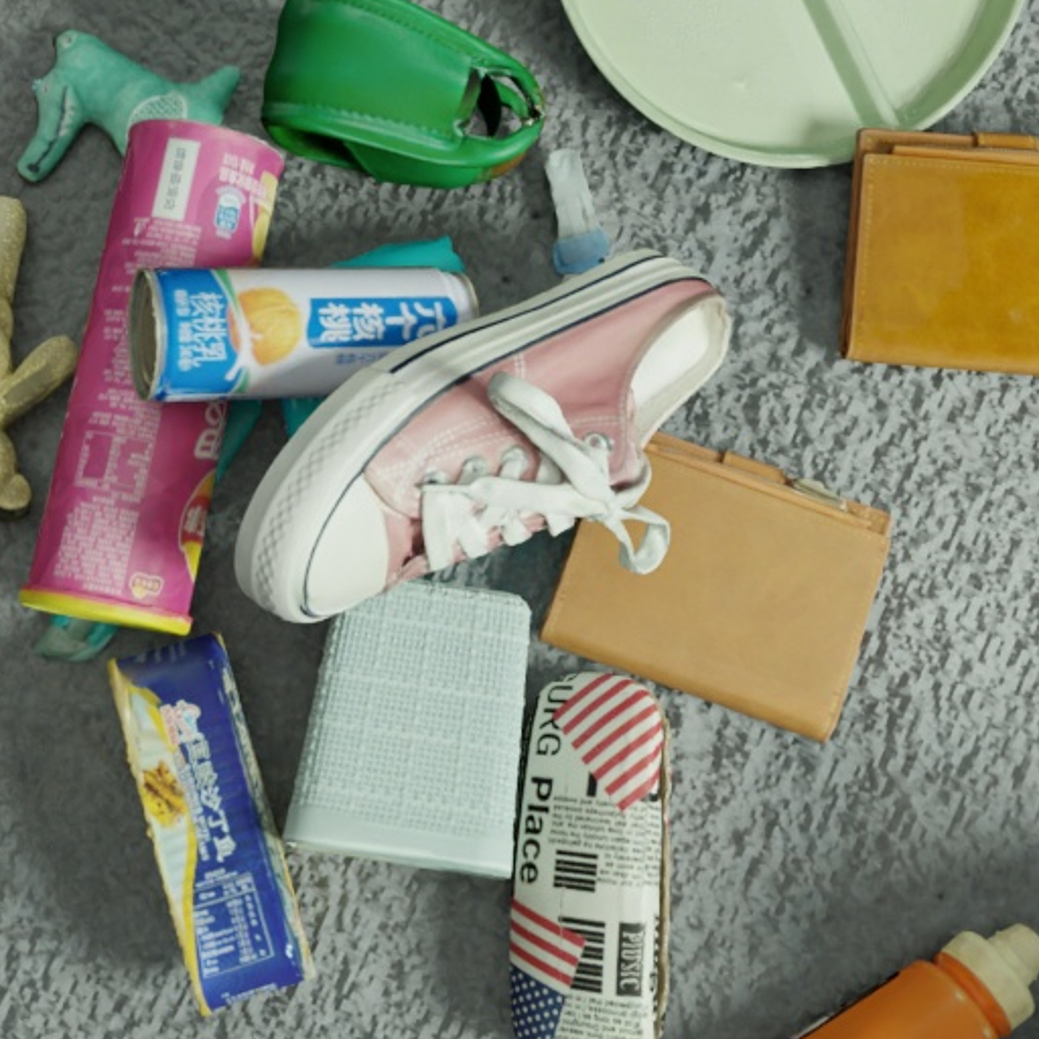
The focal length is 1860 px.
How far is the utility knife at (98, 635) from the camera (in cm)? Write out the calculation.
Edge pixels: (264, 404), (47, 659)
Physical span across the line of sight ~ 14.8 cm
Apparent span = sqrt((264 - 47)**2 + (659 - 404)**2) = 335 px
Depth = focal length * physical span / apparent span = 1860 * 14.8 / 335 = 82.2 cm
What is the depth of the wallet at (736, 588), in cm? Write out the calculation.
Edge pixels: (575, 530), (865, 633)
Physical span across the line of sight ~ 13.3 cm
Apparent span = sqrt((865 - 575)**2 + (633 - 530)**2) = 308 px
Depth = focal length * physical span / apparent span = 1860 * 13.3 / 308 = 80.3 cm
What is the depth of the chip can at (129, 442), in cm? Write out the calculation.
Edge pixels: (210, 123), (103, 631)
Physical span across the line of sight ~ 22.0 cm
Apparent span = sqrt((210 - 103)**2 + (631 - 123)**2) = 519 px
Depth = focal length * physical span / apparent span = 1860 * 22.0 / 519 = 78.8 cm
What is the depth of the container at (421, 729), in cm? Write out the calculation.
Edge pixels: (436, 583), (396, 865)
Physical span across the line of sight ~ 11.7 cm
Apparent span = sqrt((436 - 396)**2 + (865 - 583)**2) = 285 px
Depth = focal length * physical span / apparent span = 1860 * 11.7 / 285 = 76.4 cm
